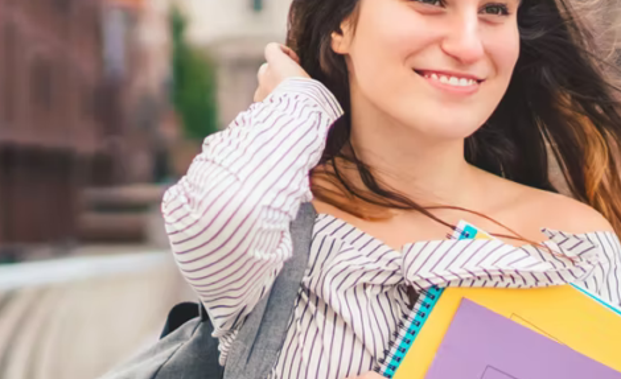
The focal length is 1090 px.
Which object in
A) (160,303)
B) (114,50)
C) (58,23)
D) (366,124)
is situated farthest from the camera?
(114,50)

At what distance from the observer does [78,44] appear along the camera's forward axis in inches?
781

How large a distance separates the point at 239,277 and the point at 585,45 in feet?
2.22

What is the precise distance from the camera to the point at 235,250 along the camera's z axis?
1.16 m

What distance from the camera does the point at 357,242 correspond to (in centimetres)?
132

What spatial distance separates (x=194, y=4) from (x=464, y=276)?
53160 millimetres

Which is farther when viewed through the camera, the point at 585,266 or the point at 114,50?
the point at 114,50

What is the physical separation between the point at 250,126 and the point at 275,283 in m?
0.19

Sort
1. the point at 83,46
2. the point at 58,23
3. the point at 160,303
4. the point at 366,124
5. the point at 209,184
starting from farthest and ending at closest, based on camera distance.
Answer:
1. the point at 83,46
2. the point at 58,23
3. the point at 160,303
4. the point at 366,124
5. the point at 209,184

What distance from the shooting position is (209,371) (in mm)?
1352

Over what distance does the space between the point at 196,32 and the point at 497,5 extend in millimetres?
52114

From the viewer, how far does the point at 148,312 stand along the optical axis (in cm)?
1074

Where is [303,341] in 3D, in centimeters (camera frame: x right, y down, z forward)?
(-1, 18, 127)

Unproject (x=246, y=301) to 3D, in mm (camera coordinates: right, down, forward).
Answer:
(-72, 126, 1213)

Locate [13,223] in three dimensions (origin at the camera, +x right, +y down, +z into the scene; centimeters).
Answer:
(-345, 40, 1246)

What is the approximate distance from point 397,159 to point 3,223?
1110 cm

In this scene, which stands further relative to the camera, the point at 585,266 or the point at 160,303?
the point at 160,303

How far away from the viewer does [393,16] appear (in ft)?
4.21

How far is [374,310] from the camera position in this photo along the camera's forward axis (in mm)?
1282

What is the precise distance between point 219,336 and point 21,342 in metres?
3.82

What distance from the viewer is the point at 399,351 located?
1.23 meters

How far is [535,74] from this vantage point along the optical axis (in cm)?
157

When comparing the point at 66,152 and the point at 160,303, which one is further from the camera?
the point at 66,152
